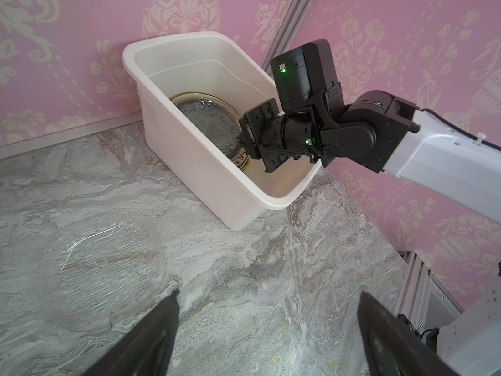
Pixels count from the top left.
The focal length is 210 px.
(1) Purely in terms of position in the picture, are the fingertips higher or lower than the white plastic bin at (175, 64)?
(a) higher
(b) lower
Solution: b
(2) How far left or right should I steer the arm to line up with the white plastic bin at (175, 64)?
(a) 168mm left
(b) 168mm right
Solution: a
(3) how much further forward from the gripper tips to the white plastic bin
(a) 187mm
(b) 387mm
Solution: b
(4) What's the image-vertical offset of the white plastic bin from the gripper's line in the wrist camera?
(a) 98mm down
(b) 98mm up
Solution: b
